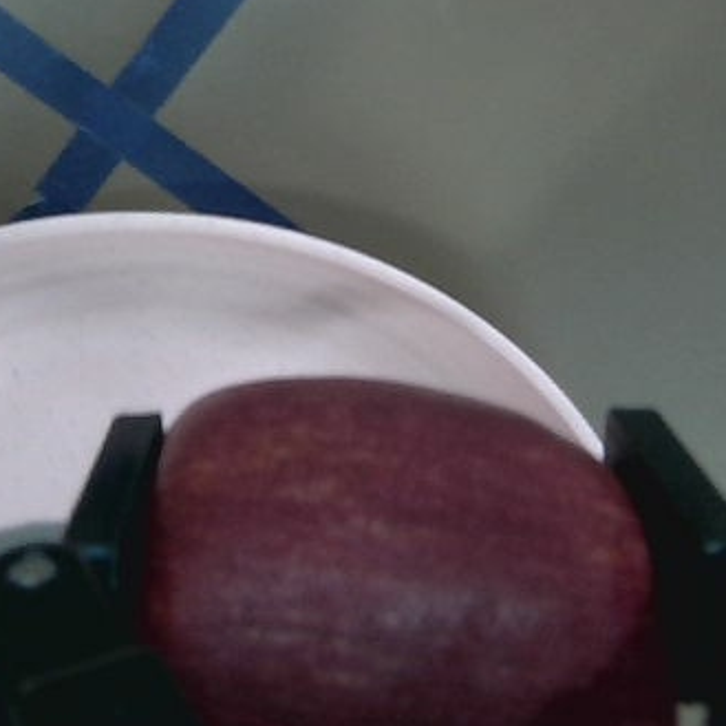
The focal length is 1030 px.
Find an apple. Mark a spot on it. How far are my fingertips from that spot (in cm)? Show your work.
Where the fingertips would meet: at (383, 467), depth ~ 15.9 cm
Apple: at (391, 563), depth ~ 11.7 cm
Forward = object depth - fingertip depth = 11.7 - 15.9 = -4.2 cm
Right of the fingertips ~ -0.2 cm
Down from the fingertips ~ 0.1 cm
Distance = sqrt(forward**2 + right**2 + down**2) = sqrt((-4.2)**2 + (-0.2)**2 + 0.1**2) = 4.2 cm
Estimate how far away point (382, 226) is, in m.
0.20
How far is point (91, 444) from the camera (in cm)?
20.9
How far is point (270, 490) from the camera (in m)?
0.12
